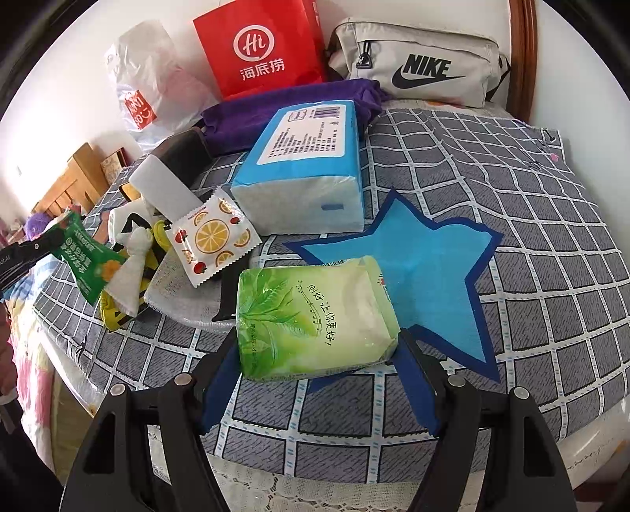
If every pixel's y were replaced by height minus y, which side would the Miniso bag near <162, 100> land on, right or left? left
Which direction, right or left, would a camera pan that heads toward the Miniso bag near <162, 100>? left
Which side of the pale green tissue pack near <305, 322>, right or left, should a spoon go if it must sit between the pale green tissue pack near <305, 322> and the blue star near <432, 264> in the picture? right
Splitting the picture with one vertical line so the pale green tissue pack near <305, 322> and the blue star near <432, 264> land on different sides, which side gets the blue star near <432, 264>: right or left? right
